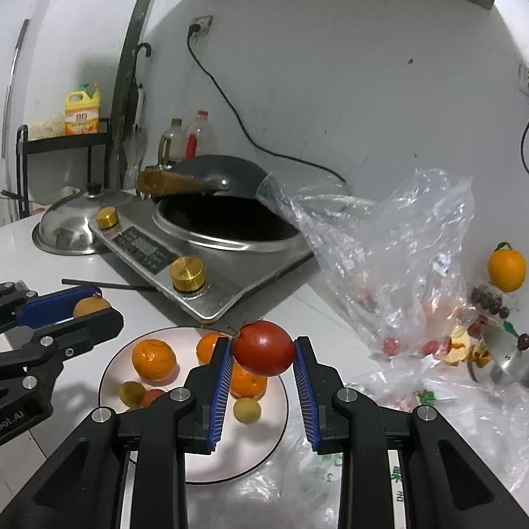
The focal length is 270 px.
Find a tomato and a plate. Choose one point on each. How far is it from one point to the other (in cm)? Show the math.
Tomato: pixel (264, 349), depth ≈ 10.8 cm
Plate: pixel (245, 446), depth ≈ 20.1 cm
Gap across the image ≈ 12.3 cm
Depth gap = 20.1 - 10.8 = 9.3 cm
Straight-line distance = √(gap across the image² + depth gap²) = √(12.3² + 9.3²) = 15.4 cm
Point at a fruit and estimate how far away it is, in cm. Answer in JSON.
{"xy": [153, 359], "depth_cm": 22.7}
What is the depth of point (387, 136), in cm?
51.5
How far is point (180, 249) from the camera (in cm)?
35.1
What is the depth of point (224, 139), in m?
0.720
